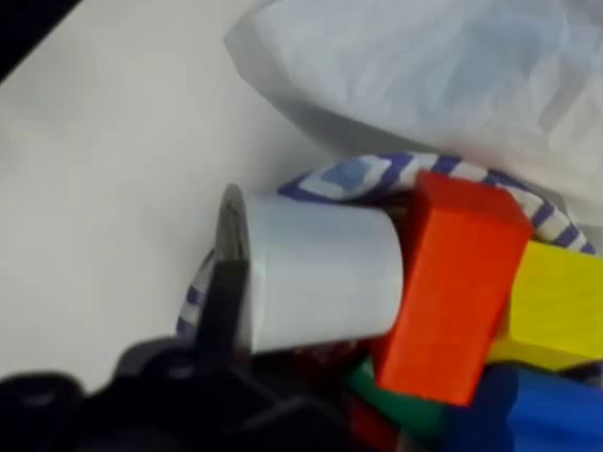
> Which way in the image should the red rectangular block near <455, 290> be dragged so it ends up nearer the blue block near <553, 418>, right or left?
Right
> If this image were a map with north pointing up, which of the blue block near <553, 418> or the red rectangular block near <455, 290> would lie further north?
The red rectangular block
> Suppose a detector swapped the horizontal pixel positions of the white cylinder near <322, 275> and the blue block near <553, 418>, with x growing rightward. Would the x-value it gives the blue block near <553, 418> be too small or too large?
Too small
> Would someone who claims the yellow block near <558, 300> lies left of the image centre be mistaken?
Yes
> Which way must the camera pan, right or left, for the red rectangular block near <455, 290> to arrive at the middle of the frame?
Right
